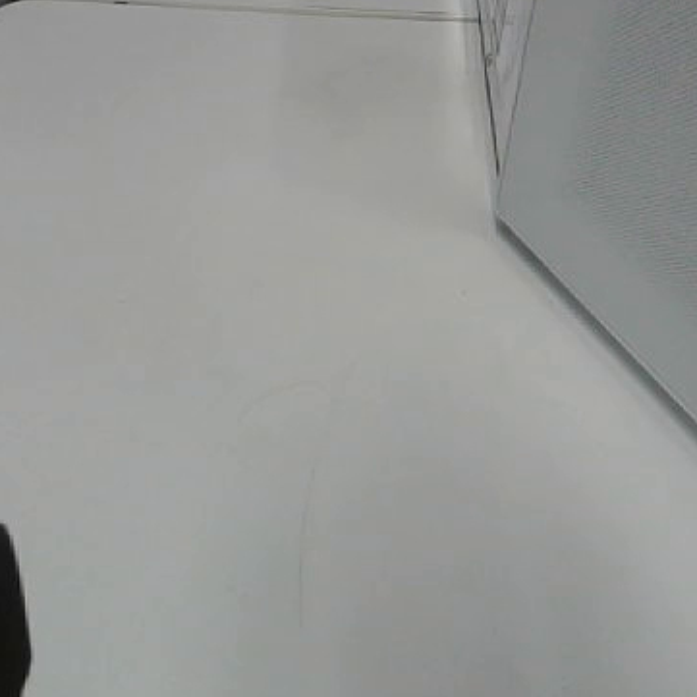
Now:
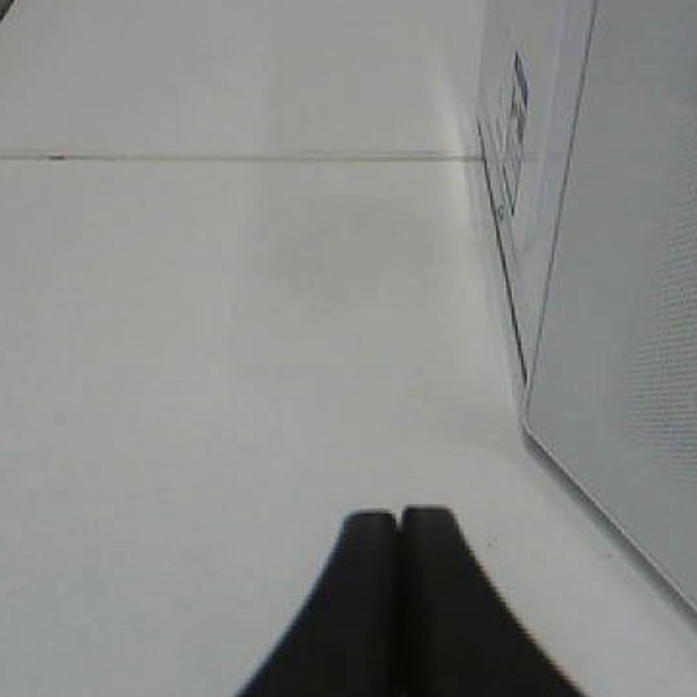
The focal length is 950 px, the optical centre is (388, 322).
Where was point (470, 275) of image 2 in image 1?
[461, 110]
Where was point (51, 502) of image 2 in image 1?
[135, 251]
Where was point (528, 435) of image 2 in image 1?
[498, 221]
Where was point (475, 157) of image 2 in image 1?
[472, 18]
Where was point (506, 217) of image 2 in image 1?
[493, 59]
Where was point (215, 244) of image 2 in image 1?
[254, 76]
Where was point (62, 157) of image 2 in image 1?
[125, 2]
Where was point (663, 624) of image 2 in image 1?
[586, 348]
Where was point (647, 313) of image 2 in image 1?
[586, 107]
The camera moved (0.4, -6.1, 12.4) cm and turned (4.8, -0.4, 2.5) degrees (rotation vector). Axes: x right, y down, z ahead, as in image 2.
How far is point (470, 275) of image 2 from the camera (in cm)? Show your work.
Match in image 1: (461, 110)
Lens distortion: small
Without the rotation = (461, 110) rotated by (-4.8, 0.4, -2.5) degrees = (459, 189)
Disparity in y = 189 - 275 = -86 px
Pixels from centre = 189 - 322 = -133 px
Depth = (focal length × move down - pixels from centre × move ahead) / disparity = (950 × (-6.1) - (-133) × 12.4) / (-86) = (-5795 - (-1649.2)) / (-86) = -4145.8 / (-86) = 48.2 cm
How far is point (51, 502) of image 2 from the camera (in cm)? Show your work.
Match in image 1: (135, 251)
Lens distortion: small
Without the rotation = (135, 251) rotated by (-4.8, 0.4, -2.5) degrees = (142, 342)
Disparity in y = 342 - 502 = -160 px
Pixels from centre = 342 - 322 = 20 px
Depth = (focal length × move down - pixels from centre × move ahead) / disparity = (950 × (-6.1) - 20 × 12.4) / (-160) = (-5795 - 248) / (-160) = -6043 / (-160) = 37.8 cm
